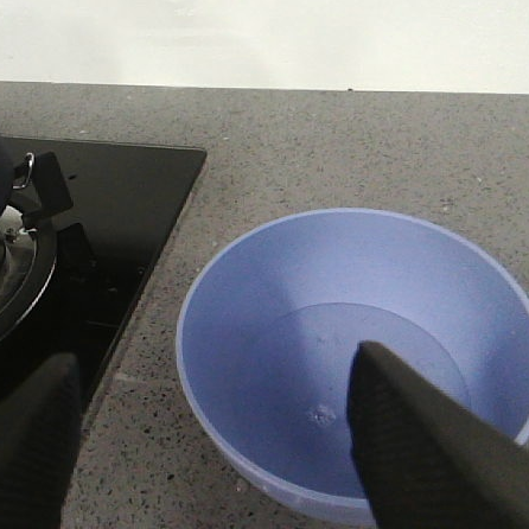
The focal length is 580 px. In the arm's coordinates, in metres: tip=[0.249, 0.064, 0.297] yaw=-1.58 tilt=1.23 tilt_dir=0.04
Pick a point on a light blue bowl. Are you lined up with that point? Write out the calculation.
Light blue bowl: pixel (276, 314)
Going straight down, the gripper lands: below the image
Offset right in the image ≈ 0.014 m
Offset up in the image ≈ 0.141 m
Image right, in the arm's axes = (cos(yaw), sin(yaw)) = (cos(-1.58), sin(-1.58)) = (-0.009, -1.000)
Image up, in the arm's axes = (-sin(yaw), cos(yaw)) = (1.000, -0.009)
Move = offset right × image right + offset up × image up = 0.014 × (-0.009, -1.000) + 0.141 × (1.000, -0.009) = (0.141, -0.015) m
Goal = tip + move = (0.249, 0.064) + (0.141, -0.015) = (0.390, 0.049) m
Length of the move = √(0.141² + (-0.015)²) = 0.142 m
Lined up (within 0.02 m)? 0.142 ≥ 0.02, so no
